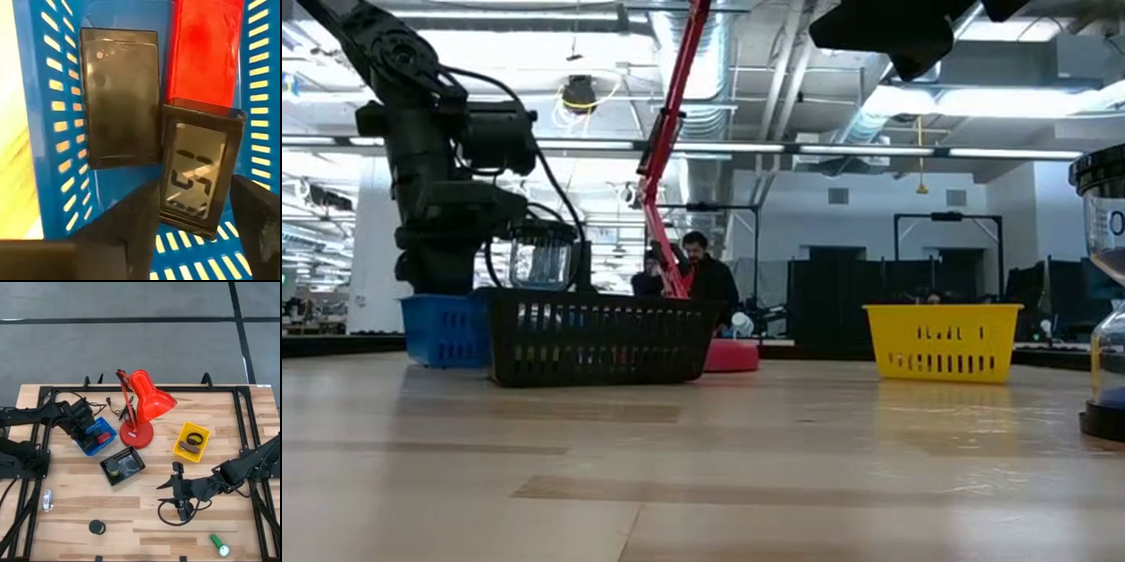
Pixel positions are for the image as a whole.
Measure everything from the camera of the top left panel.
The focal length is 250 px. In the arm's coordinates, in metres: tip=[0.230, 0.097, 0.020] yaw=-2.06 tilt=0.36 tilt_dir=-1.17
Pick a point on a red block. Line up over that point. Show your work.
Red block: pixel (201, 47)
Where the gripper would land: (197, 186)
Gap right in the image ≈ 0.004 m
Gap up in the image ≈ 0.061 m
Image right, in the arm's axes = (cos(yaw), sin(yaw)) = (cos(-2.06), sin(-2.06)) = (-0.470, -0.883)
Image up, in the arm's axes = (-sin(yaw), cos(yaw)) = (0.883, -0.470)
Move = gap right × image right + gap up × image up = 0.004 × (-0.470, -0.883) + 0.061 × (0.883, -0.470) = (0.052, -0.032) m
New position = tip + move = (0.230, 0.097) + (0.052, -0.032) = (0.282, 0.065) m
Distance to move = √(0.052² + (-0.032)²) = 0.061 m
Lined up before moving (within 0.02 m)? 0.061 ≥ 0.02, so no
